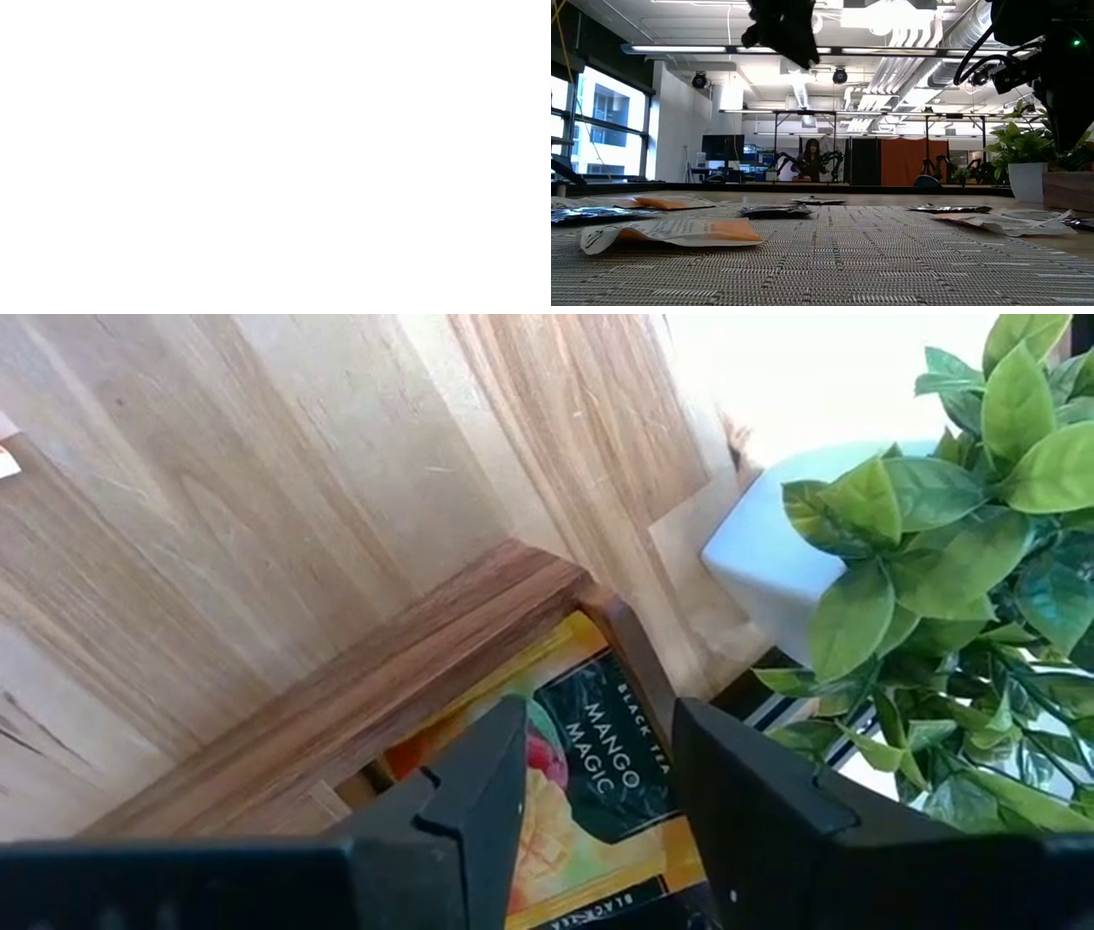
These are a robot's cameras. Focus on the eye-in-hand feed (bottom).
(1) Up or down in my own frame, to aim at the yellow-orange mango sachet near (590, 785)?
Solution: down
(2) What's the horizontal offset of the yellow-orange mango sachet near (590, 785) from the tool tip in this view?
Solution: left by 0.002 meters
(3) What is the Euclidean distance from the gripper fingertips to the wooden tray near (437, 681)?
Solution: 0.046 meters
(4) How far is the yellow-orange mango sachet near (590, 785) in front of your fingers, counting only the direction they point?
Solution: 0.023 meters
